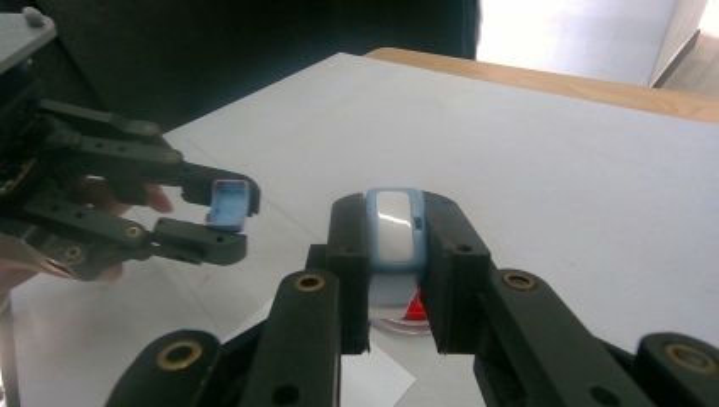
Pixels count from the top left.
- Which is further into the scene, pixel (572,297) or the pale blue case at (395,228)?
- Pixel (572,297) is more distant.
